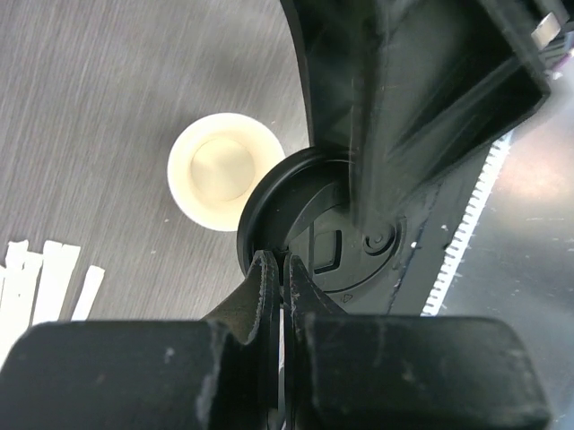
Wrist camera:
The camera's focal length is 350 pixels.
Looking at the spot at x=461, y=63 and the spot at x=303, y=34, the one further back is the spot at x=303, y=34.
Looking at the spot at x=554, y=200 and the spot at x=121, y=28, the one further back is the spot at x=554, y=200.
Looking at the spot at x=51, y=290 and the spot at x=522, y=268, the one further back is the spot at x=522, y=268.
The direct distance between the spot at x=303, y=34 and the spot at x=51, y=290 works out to 0.330 m.
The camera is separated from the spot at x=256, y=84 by 0.348 m.
